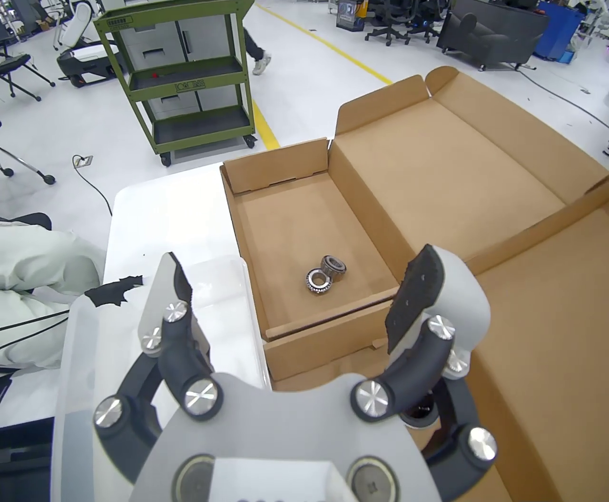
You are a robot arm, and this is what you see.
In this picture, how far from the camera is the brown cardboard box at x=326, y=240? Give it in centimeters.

About 37.5cm.

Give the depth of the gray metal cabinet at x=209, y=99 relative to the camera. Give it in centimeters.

About 145.4cm.

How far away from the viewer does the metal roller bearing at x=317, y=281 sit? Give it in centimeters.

About 33.5cm.

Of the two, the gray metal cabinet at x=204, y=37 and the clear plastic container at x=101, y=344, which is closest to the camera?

The clear plastic container.

